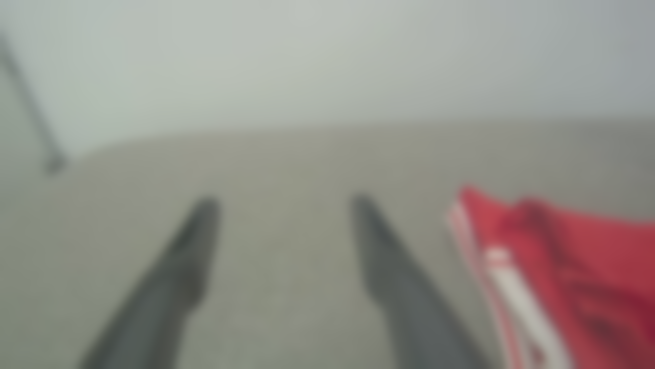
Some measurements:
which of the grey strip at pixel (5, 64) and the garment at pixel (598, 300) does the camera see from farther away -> The grey strip
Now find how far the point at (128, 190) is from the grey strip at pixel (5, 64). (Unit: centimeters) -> ~56.7cm
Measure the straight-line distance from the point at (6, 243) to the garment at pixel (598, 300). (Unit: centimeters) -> ~47.6cm
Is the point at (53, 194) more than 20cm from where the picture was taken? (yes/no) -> Yes
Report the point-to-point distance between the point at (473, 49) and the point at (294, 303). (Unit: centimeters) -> ~58.5cm
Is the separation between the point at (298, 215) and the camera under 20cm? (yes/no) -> No
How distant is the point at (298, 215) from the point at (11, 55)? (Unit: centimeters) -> ~77.2cm
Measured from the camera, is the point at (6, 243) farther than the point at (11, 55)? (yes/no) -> No
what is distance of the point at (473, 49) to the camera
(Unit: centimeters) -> ~61.7cm
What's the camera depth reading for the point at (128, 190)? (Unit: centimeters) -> ~35.7cm
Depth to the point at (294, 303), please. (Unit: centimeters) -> ~22.7cm
